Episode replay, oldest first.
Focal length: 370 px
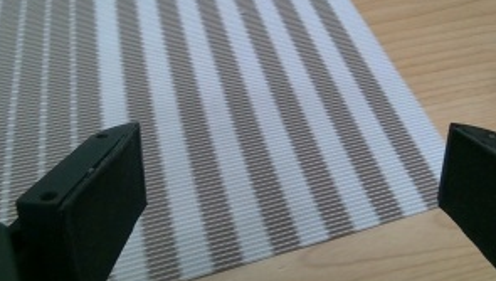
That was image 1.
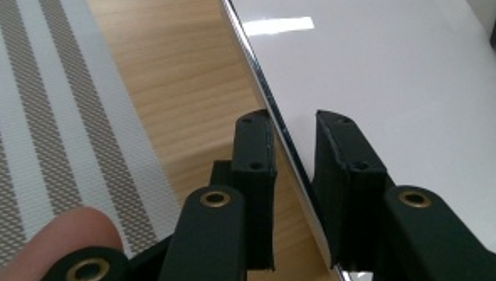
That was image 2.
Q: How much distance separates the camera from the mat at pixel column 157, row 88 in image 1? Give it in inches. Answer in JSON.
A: {"estimate_in": 6.9}
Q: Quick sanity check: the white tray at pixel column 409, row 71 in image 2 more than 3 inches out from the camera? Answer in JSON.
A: {"estimate": true}
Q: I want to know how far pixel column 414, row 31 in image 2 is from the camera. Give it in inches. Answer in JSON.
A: {"estimate_in": 7.1}
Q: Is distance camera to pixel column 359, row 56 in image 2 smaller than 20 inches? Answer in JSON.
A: {"estimate": true}
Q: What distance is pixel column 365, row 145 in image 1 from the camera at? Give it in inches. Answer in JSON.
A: {"estimate_in": 6.5}
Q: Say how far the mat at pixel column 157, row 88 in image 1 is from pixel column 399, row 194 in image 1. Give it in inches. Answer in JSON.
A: {"estimate_in": 4.7}
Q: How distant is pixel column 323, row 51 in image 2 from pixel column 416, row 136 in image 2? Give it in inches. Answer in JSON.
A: {"estimate_in": 2.2}
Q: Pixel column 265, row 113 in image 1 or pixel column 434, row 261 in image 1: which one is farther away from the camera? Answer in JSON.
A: {"estimate": "pixel column 265, row 113 in image 1"}
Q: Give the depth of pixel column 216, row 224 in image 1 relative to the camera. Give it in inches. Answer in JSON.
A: {"estimate_in": 5.6}
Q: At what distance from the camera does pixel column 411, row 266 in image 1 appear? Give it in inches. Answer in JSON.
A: {"estimate_in": 5.4}
